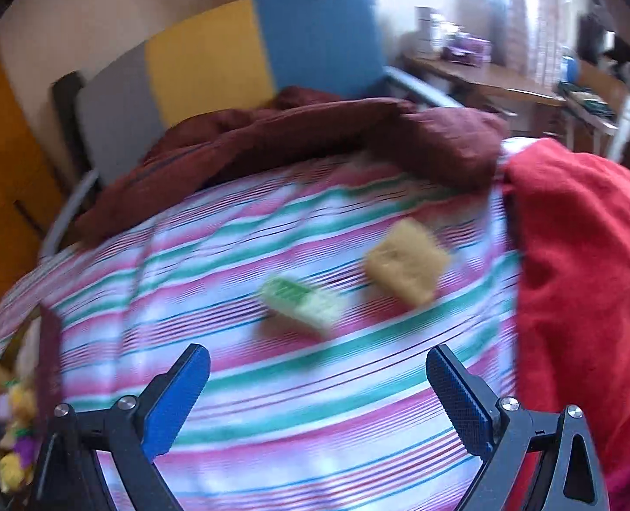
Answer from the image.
How far is the surface at <521, 249> from where the picture was taken? Roughly is fine. Tell me briefly.
Estimated at 24 cm.

Please report the distance between the lens and the surface at <287, 137>. Roughly is fine. Tell me briefly.
Close to 34 cm.

Pick the nearer of the surface at <441, 181> and the surface at <536, 186>. Tell me briefly.
It's the surface at <536, 186>.

The surface at <536, 186> is how far from the surface at <272, 89>? Roughly is fine. Tell me briefly.
77 cm

Please tell me the depth of the surface at <235, 257> as seen from the camera. Roughly is fine. Tell me briefly.
About 29 cm from the camera.

In three-dimensional space, how far apart are the surface at <285, 421> and the surface at <441, 181>? Roughly is fine. Tell me briefly.
Roughly 32 cm.

How far from the camera would you say the surface at <285, 421> is? Roughly is fine. Tell me briefly.
Maybe 18 cm.

Please verify whether the lens is less than 200 cm from the surface at <272, 89>. True or false?
True

